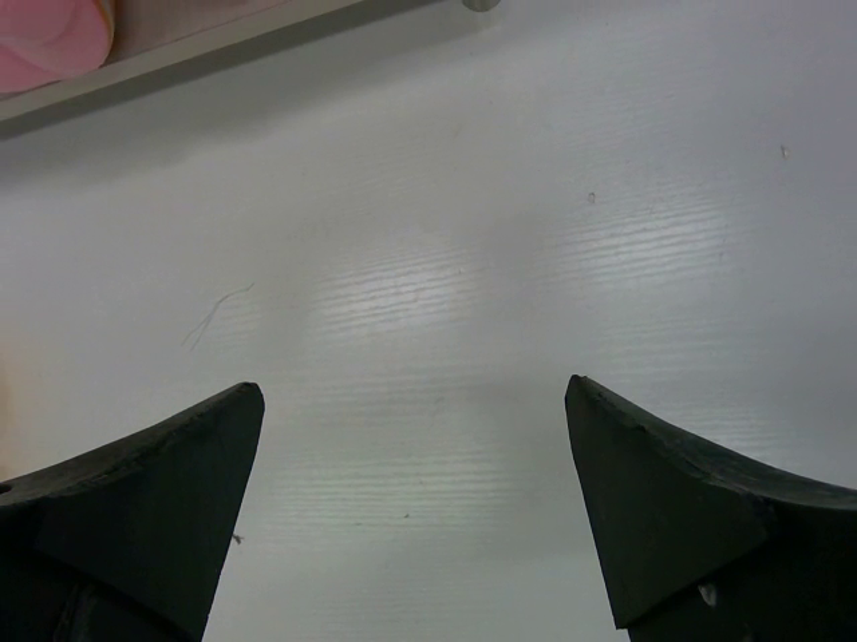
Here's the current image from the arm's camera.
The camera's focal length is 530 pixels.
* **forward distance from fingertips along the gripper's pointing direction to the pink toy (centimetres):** 16
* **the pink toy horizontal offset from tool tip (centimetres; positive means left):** 16
